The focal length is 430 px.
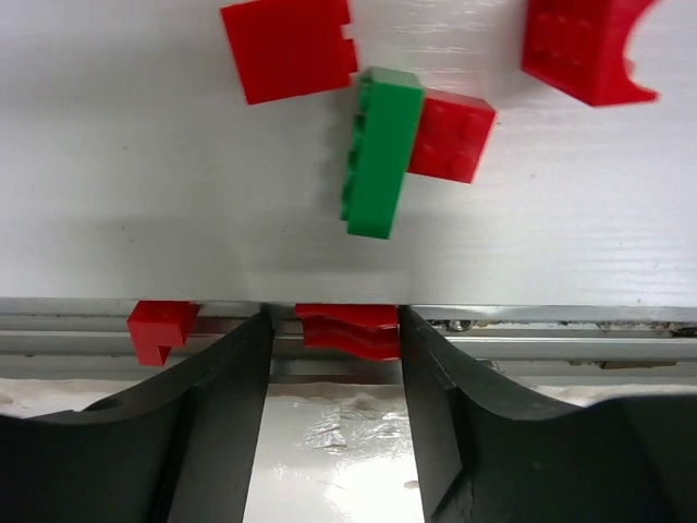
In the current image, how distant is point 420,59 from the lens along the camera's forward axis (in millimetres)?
87

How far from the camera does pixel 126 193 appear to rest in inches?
4.10

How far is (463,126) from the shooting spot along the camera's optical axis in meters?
0.085

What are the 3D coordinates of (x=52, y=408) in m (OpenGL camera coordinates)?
(-0.101, -0.048, -0.144)

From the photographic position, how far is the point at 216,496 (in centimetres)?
8.6

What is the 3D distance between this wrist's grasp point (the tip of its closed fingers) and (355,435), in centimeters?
4.2

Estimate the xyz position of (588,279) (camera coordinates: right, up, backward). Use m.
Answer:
(0.066, -0.004, -0.119)

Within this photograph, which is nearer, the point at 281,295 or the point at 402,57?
the point at 402,57

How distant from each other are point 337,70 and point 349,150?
0.025 meters

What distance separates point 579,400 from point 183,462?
130 mm

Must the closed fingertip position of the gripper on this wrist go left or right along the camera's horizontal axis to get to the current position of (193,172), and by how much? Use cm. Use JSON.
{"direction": "left", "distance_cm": 3.2}

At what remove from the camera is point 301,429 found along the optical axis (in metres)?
0.151

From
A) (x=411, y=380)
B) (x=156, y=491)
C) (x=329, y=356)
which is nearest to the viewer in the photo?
(x=156, y=491)

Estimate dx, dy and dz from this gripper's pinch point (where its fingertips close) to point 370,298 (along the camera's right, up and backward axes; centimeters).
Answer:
(1.1, 1.0, 2.6)

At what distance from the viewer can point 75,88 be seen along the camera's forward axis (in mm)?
90

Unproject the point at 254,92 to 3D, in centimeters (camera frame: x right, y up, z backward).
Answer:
(-1.7, 3.1, -7.6)

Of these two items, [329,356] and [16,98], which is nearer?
[16,98]

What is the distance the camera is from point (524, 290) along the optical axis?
0.121 metres

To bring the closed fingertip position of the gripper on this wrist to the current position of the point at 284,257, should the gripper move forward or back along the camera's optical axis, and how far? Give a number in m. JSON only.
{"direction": "back", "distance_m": 0.034}

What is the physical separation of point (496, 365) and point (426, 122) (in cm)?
10.0

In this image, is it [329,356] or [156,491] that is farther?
[329,356]

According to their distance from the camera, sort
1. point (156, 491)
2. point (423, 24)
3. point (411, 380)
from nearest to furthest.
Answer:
point (156, 491) < point (423, 24) < point (411, 380)

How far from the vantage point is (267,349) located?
137 millimetres

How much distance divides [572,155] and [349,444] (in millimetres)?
119

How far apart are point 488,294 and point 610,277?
34 mm

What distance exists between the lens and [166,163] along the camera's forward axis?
0.100m

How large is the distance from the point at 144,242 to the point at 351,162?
0.199 ft
